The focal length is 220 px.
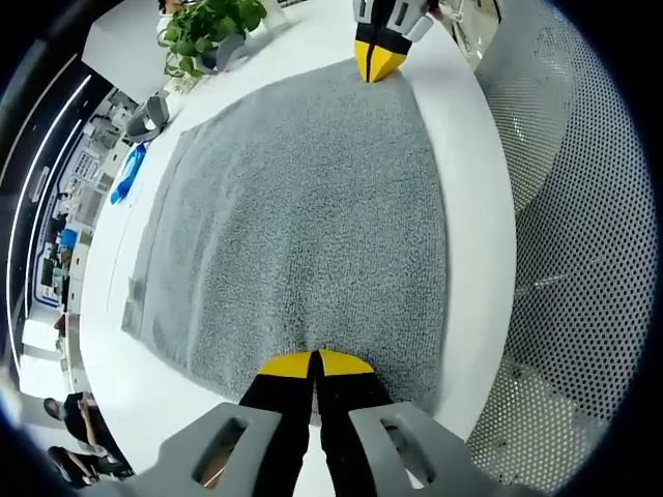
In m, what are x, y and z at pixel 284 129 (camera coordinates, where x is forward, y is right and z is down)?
(0.182, -0.036, -0.115)

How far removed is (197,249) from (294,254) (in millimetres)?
107

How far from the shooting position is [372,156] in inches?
5.60

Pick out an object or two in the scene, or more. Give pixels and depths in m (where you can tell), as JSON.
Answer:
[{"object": "white table", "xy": [471, 207], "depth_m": 0.114}, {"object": "potted plant", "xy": [207, 29]}]

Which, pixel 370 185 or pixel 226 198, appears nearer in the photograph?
pixel 370 185

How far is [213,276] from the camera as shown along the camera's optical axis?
0.530ft

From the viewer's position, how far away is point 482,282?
0.331ft

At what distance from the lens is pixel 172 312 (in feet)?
0.577

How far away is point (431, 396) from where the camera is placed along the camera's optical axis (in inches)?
3.63

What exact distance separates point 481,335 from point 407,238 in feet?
0.240

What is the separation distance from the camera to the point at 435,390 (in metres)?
0.092

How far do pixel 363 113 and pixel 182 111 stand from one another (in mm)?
522

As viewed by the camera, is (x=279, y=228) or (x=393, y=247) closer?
(x=393, y=247)

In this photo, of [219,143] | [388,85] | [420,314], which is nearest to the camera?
[420,314]

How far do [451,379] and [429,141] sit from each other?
160 millimetres

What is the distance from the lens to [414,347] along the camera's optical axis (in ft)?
0.335

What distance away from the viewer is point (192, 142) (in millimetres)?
262

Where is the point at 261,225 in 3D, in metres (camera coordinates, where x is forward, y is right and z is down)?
(0.158, -0.046, -0.020)
